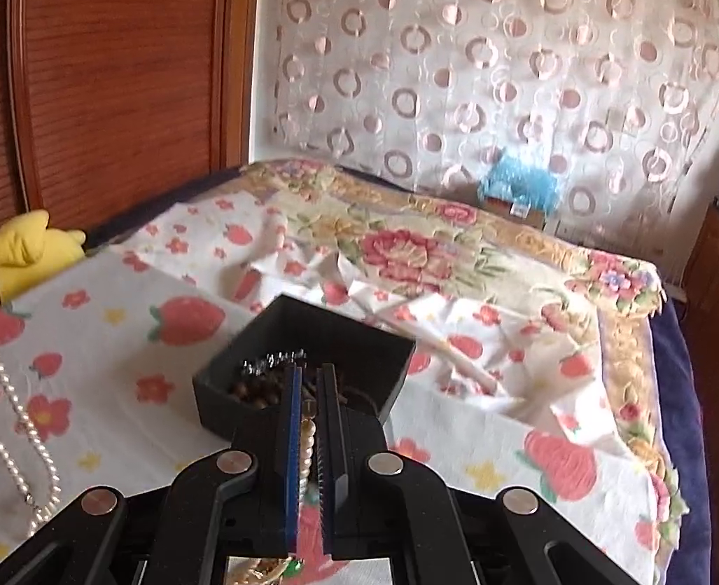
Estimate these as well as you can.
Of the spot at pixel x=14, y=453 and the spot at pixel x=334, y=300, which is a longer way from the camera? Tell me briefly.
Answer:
The spot at pixel x=334, y=300 is farther.
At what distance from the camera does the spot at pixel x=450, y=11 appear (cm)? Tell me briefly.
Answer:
Somewhere near 165.8 cm.
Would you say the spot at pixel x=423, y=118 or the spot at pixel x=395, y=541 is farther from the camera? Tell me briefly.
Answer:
The spot at pixel x=423, y=118 is the more distant one.
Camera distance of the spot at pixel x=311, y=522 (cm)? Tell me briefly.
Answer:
Depth: 26.5 cm.
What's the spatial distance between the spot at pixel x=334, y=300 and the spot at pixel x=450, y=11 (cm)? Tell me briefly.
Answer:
It comes to 157.3 cm.
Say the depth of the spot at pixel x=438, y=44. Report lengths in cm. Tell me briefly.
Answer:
176.2 cm.
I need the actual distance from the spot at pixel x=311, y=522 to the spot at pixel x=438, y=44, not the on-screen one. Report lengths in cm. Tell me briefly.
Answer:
203.1 cm
